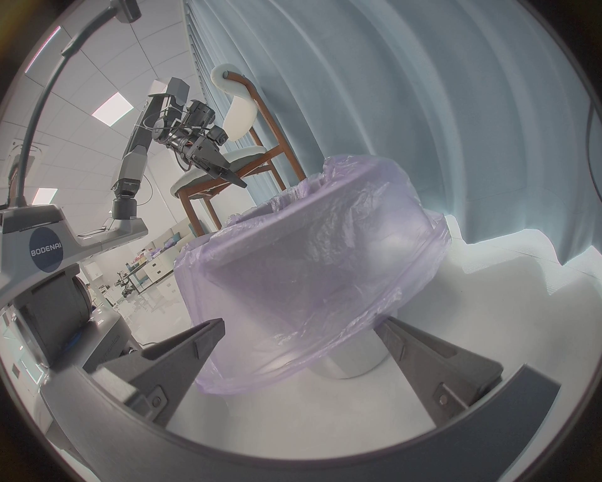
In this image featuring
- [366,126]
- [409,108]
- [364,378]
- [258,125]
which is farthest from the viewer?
[258,125]

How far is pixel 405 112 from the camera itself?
0.26 metres

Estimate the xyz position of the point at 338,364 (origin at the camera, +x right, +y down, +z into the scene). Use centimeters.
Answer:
(4.8, 15.5, 17.1)

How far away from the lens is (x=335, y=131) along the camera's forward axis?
17.08 inches

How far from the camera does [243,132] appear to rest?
0.70 m

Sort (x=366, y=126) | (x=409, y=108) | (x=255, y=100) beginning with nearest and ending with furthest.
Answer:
(x=409, y=108) < (x=366, y=126) < (x=255, y=100)

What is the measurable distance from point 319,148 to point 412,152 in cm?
30.6

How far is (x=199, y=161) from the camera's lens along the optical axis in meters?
0.29

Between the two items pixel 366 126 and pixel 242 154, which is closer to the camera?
pixel 366 126

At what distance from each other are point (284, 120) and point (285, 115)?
21mm

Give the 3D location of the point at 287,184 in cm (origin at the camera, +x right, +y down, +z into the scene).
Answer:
(-7.1, -30.3, 85.9)

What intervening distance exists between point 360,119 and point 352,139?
11.0 centimetres

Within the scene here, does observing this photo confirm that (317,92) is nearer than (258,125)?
Yes

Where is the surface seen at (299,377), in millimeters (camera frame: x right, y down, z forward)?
(-1, 216, 211)

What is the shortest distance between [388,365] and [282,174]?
865 millimetres

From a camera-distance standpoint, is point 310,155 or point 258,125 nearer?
point 310,155

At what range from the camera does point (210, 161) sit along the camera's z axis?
278mm

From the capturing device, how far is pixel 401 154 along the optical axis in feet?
1.02

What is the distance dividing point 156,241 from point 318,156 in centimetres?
424.9

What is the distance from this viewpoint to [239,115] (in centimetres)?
61.4

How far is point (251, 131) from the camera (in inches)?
28.01

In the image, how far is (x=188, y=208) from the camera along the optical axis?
1.478ft

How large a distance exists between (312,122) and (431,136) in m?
0.35
